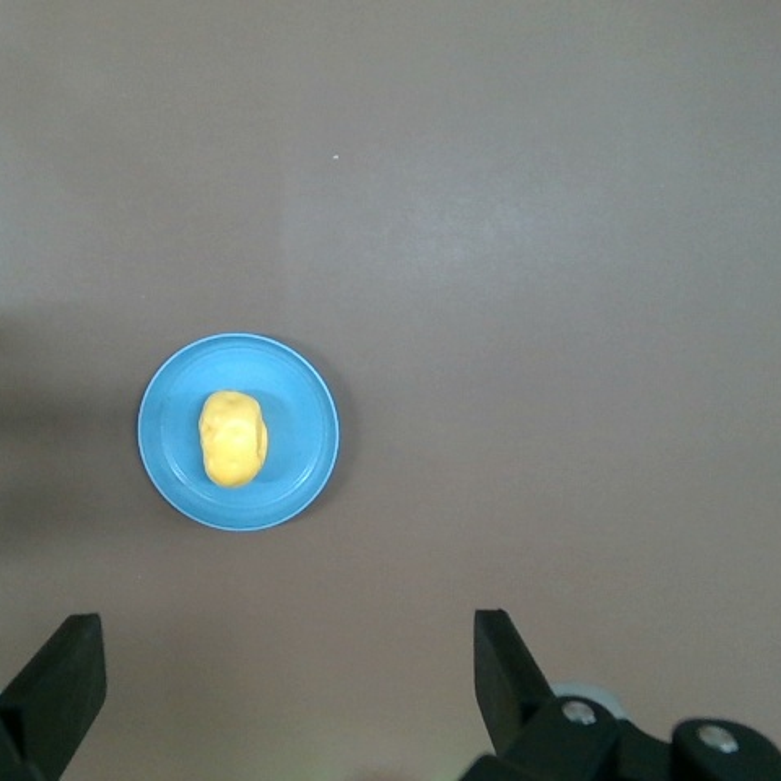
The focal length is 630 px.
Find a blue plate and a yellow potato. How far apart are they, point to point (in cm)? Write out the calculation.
Blue plate: at (259, 366), depth ≈ 62.6 cm
Yellow potato: at (235, 435), depth ≈ 58.3 cm
Gap in the image plane ≈ 6.7 cm
Depth gap = 62.6 - 58.3 = 4.3 cm
Straight-line distance = √(gap in the image plane² + depth gap²) = √(6.7² + 4.3²) = 8.0 cm
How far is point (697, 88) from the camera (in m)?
0.581
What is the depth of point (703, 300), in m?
0.610
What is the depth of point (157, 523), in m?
0.661
